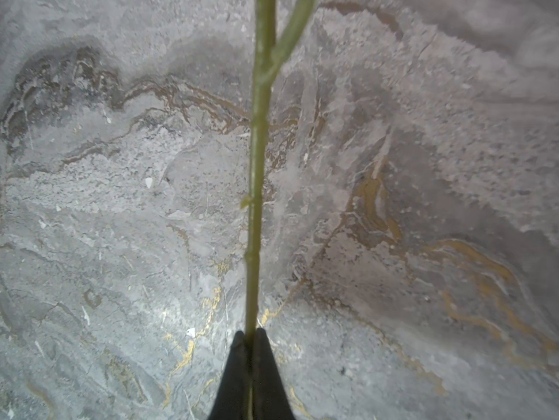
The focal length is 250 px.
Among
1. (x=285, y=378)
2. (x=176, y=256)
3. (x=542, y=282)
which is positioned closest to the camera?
(x=285, y=378)

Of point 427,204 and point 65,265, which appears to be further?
point 65,265

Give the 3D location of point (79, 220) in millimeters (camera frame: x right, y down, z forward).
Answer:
(-136, 7, 151)

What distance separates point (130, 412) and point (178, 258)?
0.104 metres

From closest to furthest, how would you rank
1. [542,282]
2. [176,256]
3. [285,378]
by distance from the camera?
[285,378]
[542,282]
[176,256]

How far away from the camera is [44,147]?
0.502ft

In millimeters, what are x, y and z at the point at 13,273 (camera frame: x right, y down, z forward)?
(-204, 46, 165)

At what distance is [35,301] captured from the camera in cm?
16.3

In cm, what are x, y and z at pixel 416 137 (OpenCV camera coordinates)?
(5.9, -3.0, 11.4)

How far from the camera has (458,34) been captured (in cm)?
10.9

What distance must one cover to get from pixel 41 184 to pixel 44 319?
9.3 cm

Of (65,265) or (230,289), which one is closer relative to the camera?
(230,289)

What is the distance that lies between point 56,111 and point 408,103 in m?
0.212

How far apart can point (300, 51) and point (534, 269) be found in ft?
0.429

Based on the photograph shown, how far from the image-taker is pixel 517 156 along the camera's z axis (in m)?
0.109

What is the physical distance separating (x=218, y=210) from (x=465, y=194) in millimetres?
114

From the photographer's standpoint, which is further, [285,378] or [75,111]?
[75,111]

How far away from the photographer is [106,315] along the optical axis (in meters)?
0.151

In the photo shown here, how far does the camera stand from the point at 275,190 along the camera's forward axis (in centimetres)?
12.6

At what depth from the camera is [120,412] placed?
153mm

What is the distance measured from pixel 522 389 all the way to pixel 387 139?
0.110 m

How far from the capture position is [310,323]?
0.127 metres

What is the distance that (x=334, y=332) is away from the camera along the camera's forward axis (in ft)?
0.412
